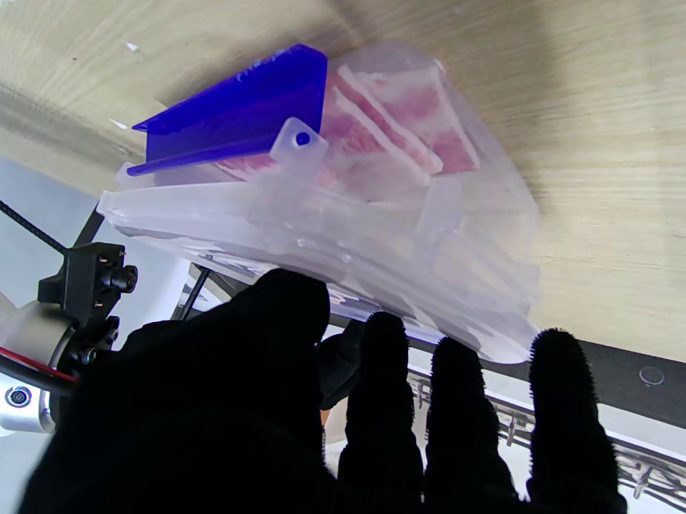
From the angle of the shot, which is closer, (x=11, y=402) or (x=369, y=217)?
(x=369, y=217)

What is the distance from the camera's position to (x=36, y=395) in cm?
22.8

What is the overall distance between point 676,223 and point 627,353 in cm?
35.1

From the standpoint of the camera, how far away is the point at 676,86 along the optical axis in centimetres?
10.8

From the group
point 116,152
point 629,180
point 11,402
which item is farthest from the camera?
point 116,152

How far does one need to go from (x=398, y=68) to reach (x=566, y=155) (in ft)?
0.257

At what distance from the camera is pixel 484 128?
0.148m

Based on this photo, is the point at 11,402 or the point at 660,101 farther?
the point at 11,402

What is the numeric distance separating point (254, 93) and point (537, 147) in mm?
110

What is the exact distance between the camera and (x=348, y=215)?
0.300 feet

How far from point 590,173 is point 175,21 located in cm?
17.9

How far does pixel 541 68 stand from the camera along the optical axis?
119 mm

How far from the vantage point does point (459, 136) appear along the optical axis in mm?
145

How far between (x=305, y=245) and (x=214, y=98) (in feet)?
0.279

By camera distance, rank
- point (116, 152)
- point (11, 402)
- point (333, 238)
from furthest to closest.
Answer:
point (116, 152), point (11, 402), point (333, 238)

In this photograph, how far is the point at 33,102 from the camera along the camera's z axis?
31.4 centimetres

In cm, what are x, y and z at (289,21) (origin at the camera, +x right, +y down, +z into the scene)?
(-1.8, -8.1, 13.4)

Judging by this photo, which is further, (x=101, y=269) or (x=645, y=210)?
(x=101, y=269)

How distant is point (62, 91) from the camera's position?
0.267 m

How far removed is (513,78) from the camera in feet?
0.414

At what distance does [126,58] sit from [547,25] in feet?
0.622

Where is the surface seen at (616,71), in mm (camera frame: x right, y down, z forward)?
(78, -53, 111)

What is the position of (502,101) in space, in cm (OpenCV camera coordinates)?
(5.6, -5.5, 13.8)
